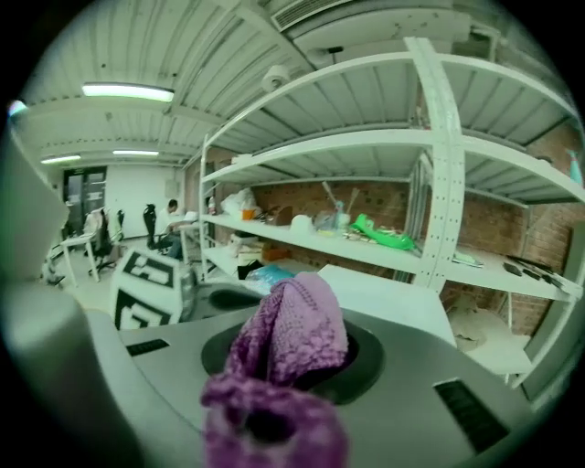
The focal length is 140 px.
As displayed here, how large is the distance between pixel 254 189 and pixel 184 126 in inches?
101.54

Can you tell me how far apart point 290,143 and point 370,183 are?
0.919 metres

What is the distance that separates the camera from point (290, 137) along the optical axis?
1.228 meters

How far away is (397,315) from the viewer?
0.188 metres

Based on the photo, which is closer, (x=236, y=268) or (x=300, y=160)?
(x=300, y=160)

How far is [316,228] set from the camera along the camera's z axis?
0.767 meters

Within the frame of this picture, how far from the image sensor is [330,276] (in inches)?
13.04

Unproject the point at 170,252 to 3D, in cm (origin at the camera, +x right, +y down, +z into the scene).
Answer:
(-249.5, 34.7, 220.3)

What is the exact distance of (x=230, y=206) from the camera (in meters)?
1.411

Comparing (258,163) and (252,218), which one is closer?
(258,163)

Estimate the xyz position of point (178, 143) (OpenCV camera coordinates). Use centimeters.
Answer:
(-322.6, -256.7, 271.7)

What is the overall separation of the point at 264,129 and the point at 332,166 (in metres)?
0.745

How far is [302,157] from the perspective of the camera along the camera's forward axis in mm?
742

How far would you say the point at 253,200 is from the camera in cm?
155.6

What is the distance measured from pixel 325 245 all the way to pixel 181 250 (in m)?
3.125

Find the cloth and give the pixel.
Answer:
(293, 334)

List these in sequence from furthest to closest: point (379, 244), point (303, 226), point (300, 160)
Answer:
1. point (300, 160)
2. point (303, 226)
3. point (379, 244)

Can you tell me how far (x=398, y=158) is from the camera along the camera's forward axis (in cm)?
53.6
